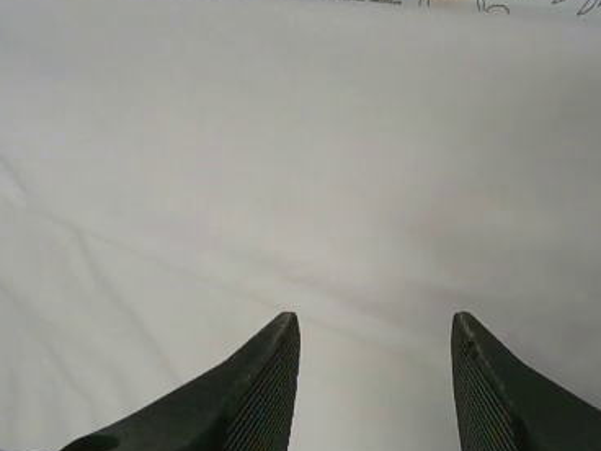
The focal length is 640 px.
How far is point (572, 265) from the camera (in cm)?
17.2
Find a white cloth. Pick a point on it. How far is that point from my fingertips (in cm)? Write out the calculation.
Where the fingertips would meet: pixel (373, 326), depth ≈ 14.9 cm
White cloth: pixel (559, 180), depth ≈ 17.0 cm
Ahead = object depth - fingertip depth = 17.0 - 14.9 = 2.1 cm
Right of the fingertips ≈ 4.9 cm
Down from the fingertips ≈ -3.6 cm
Straight-line distance = √(ahead² + right² + down²) = √(2.1² + 4.9² + (-3.6)²) = 6.4 cm
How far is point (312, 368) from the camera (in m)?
0.227
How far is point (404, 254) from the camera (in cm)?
19.9
